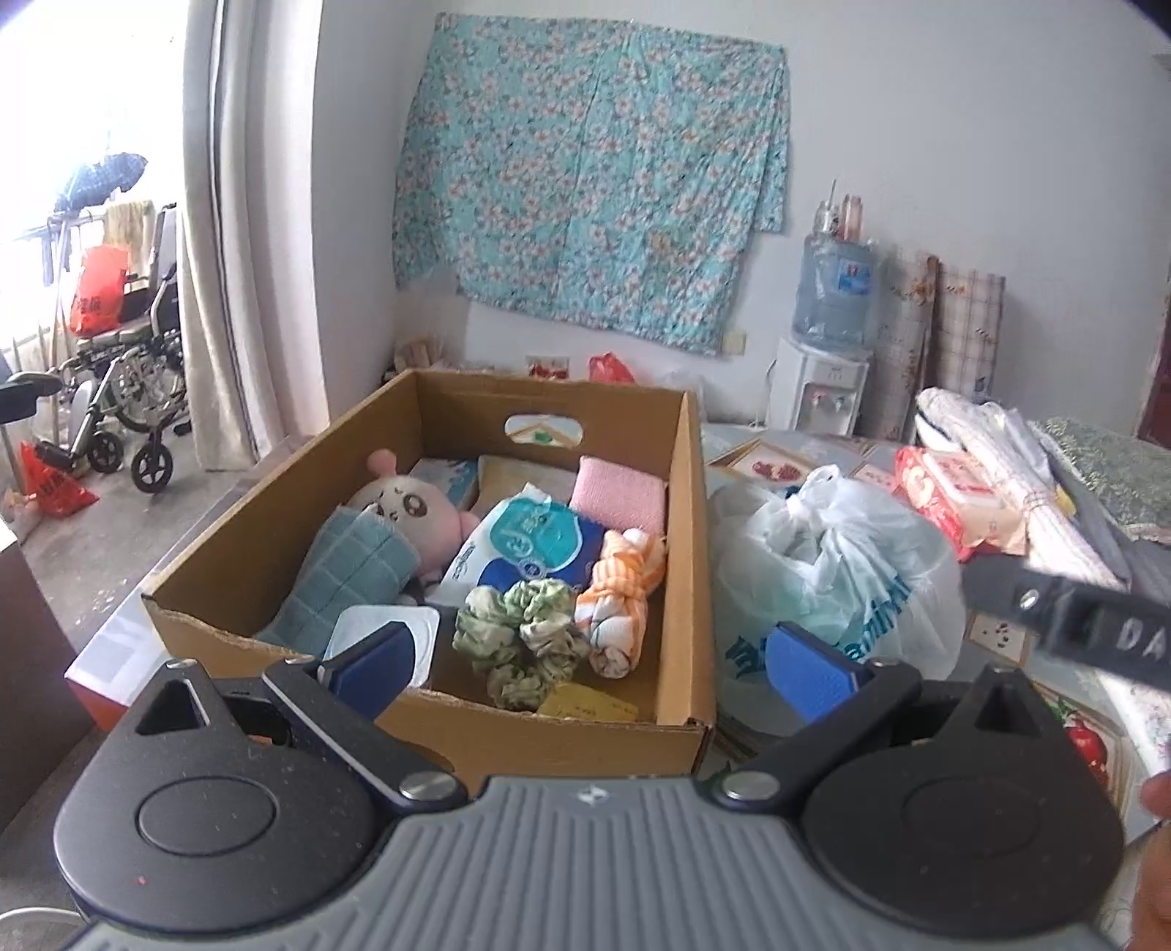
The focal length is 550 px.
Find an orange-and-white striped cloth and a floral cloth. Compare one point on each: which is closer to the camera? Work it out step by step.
Orange-and-white striped cloth: pixel (631, 566), depth ≈ 40.1 cm
Floral cloth: pixel (591, 173), depth ≈ 166.1 cm
Comparison: 40.1 < 166.1
Closer: orange-and-white striped cloth
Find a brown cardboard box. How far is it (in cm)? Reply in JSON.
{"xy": [229, 582], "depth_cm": 29.1}
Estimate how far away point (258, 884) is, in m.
0.039
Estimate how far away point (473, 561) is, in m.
0.380
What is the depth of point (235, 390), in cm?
140.3
